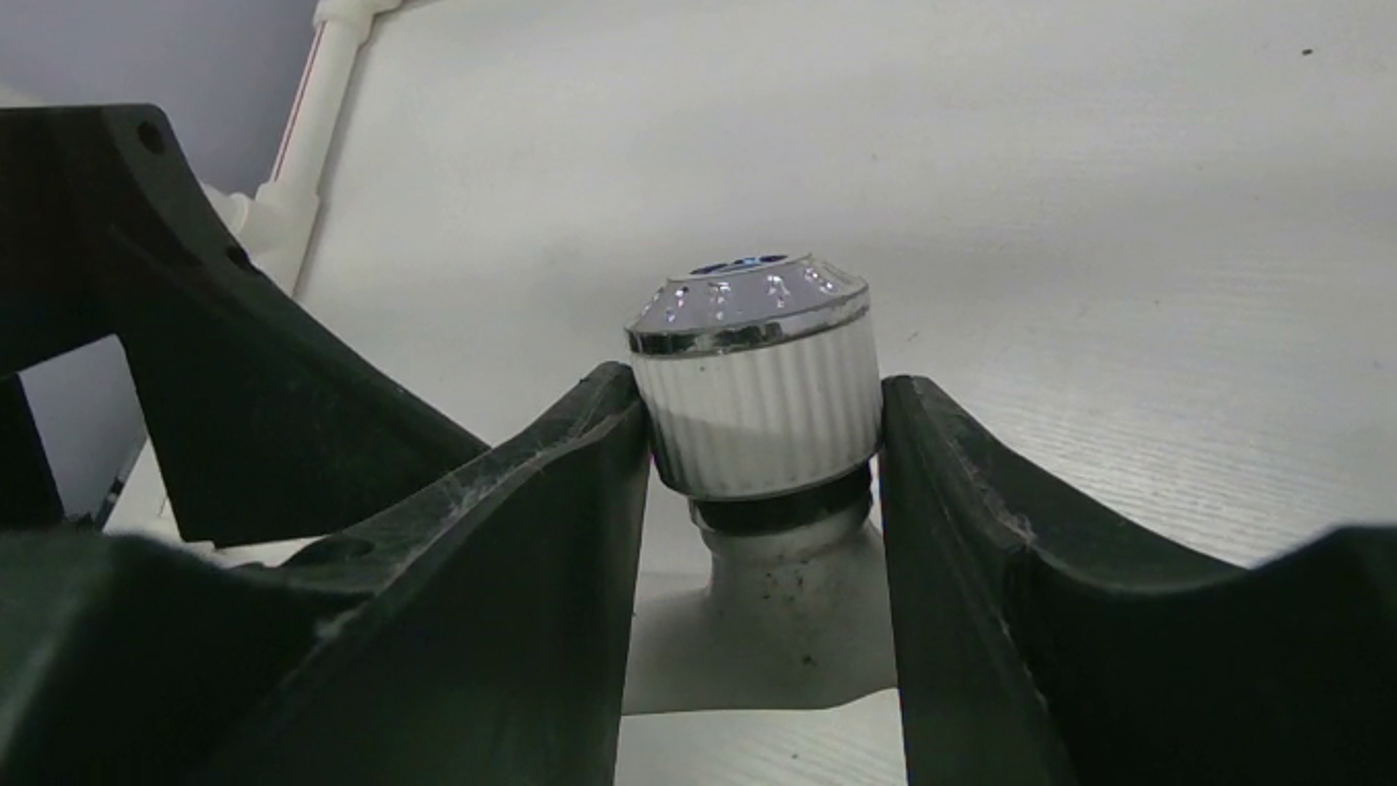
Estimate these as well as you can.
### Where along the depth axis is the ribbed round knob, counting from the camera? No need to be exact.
0.12 metres from the camera.

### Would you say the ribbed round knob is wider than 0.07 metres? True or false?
False.

